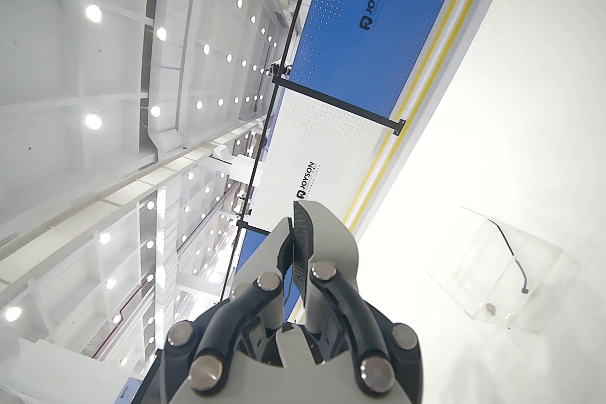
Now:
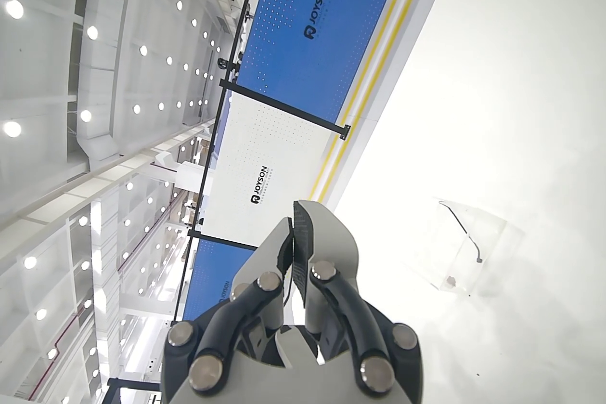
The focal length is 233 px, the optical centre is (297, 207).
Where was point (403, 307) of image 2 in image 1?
[436, 328]
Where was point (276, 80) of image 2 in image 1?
[326, 76]
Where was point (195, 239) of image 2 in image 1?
[242, 229]
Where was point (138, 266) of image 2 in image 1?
[194, 249]
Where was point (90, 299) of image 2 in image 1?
[152, 274]
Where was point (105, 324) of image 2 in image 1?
[163, 297]
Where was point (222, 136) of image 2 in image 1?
[273, 131]
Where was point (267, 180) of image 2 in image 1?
[314, 176]
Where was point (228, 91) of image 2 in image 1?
[280, 87]
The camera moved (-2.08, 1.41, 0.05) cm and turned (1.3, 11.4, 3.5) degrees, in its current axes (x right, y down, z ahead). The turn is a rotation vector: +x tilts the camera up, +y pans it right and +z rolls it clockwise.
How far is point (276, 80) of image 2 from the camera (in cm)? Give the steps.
In image 1: (326, 76)
Lens distortion: small
With the camera's turn undone = (326, 76) rotated by (-1.3, -11.4, -3.5) degrees = (272, 83)
Parallax in x = 272 - 276 = -4 px, too small to triangulate
Depth by eye ~ 179.7 cm
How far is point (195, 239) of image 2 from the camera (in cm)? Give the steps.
In image 1: (242, 229)
Lens distortion: small
With the camera's turn undone = (242, 229) rotated by (-1.3, -11.4, -3.5) degrees = (192, 241)
Parallax in x = 192 - 195 = -3 px, too small to triangulate
Depth by eye ~ 212.9 cm
